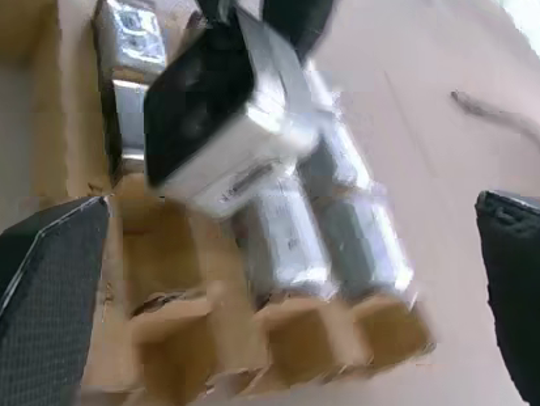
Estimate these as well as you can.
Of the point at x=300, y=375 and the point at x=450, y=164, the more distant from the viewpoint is the point at x=450, y=164.
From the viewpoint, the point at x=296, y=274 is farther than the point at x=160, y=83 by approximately 3 centimetres.
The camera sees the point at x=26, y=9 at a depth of 19 centimetres.
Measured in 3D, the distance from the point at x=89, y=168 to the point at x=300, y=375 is 10 centimetres.
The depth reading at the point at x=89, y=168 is 17 centimetres.
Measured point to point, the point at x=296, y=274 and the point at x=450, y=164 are 23 centimetres apart.
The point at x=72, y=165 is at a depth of 16 centimetres.
